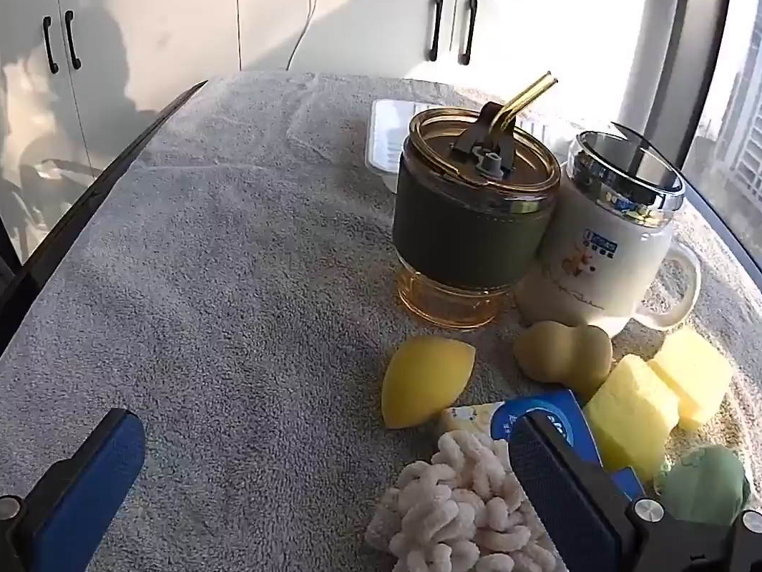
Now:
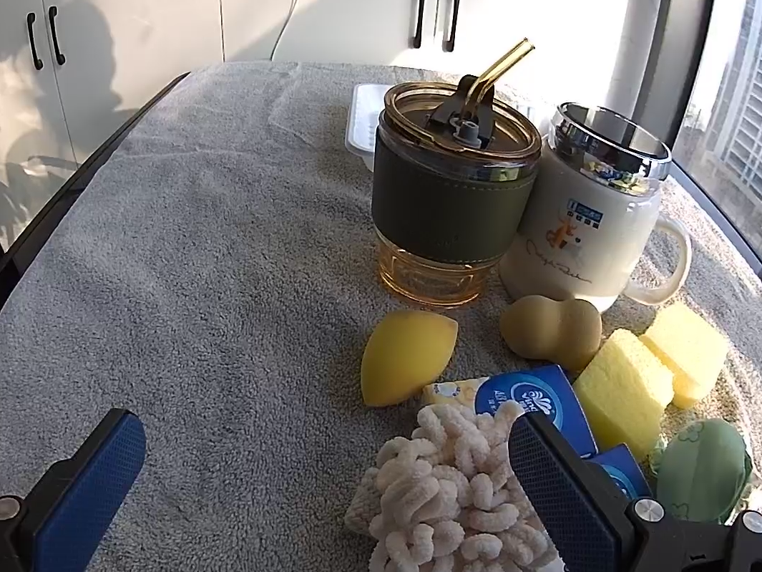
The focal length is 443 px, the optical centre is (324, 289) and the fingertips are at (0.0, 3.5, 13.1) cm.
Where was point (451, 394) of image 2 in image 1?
[468, 418]
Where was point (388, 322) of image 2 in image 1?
[408, 346]
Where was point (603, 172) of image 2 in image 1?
[619, 203]
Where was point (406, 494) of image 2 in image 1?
[427, 516]
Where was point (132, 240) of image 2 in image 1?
[154, 255]
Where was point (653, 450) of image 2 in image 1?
[657, 473]
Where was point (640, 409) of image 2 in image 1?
[646, 432]
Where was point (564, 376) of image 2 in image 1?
[575, 400]
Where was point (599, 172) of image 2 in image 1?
[615, 204]
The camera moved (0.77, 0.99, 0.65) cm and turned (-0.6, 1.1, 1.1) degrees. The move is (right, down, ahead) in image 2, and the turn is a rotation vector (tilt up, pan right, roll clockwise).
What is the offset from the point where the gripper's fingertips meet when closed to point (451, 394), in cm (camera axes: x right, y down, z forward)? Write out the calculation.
Match in image 1: (468, 418)
Lens distortion: too large to triangulate
Estimated depth ≈ 18.5 cm
Right of the camera ≈ 5.6 cm
Down from the camera ≈ 4.6 cm
Offset = (right, down, depth) − fingertips = (5.6, 4.6, 18.5) − (0.0, 3.5, 13.1) = (5.6, 1.1, 5.4) cm
Would closing now pinch that exact spot? no
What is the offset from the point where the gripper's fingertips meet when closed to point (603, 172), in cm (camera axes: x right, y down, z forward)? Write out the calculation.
Match in image 1: (619, 203)
Lens distortion: too large to triangulate
Estimated depth ≈ 18.7 cm
Right of the camera ≈ 14.2 cm
Down from the camera ≈ -5.9 cm
Offset = (right, down, depth) − fingertips = (14.2, -5.9, 18.7) − (0.0, 3.5, 13.1) = (14.2, -9.4, 5.6) cm
Would closing now pinch that exact spot? no
